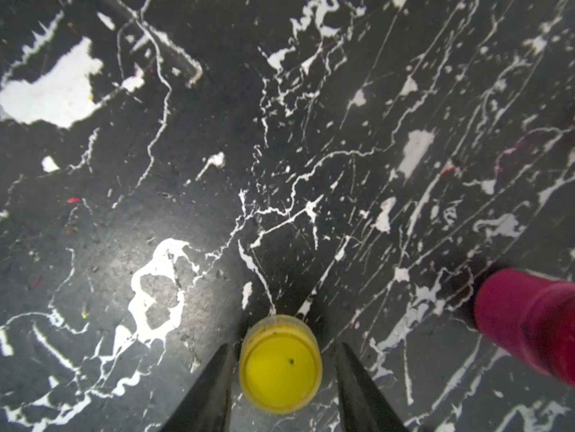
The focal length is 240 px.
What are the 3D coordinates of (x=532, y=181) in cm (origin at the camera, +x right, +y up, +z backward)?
(10.8, 1.4, -10.7)

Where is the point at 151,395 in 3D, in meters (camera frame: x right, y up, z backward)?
(-0.058, -0.072, -0.103)

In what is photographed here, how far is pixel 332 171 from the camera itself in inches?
4.00

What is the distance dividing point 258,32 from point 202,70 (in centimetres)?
2.6

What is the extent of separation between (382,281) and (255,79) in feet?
0.313

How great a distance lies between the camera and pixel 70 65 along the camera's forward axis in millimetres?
92

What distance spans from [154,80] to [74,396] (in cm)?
12.6

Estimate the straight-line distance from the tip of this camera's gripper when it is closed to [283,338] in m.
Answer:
0.012

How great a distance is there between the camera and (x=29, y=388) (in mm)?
99

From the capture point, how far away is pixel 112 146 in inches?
3.76

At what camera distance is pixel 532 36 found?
0.103m

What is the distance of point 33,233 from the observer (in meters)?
0.096

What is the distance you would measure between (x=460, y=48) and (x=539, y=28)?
3.5 centimetres

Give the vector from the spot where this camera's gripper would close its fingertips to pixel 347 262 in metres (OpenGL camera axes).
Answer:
(0.026, 0.033, -0.010)

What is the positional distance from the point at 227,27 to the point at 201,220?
7.2cm

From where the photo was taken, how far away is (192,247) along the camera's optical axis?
0.328ft

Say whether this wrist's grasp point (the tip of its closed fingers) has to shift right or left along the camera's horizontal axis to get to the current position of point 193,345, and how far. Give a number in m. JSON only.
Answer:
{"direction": "left", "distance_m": 0.040}

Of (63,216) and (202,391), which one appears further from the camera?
(63,216)

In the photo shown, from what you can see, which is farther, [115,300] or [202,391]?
[115,300]

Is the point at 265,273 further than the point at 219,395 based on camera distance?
Yes

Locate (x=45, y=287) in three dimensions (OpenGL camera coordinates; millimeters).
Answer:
(-98, -27, -97)

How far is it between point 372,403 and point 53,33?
159 mm

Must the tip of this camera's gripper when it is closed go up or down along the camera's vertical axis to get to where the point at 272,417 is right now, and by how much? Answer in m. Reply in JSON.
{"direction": "down", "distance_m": 0.032}

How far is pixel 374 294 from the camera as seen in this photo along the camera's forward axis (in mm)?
106

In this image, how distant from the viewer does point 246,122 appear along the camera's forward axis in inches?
3.86
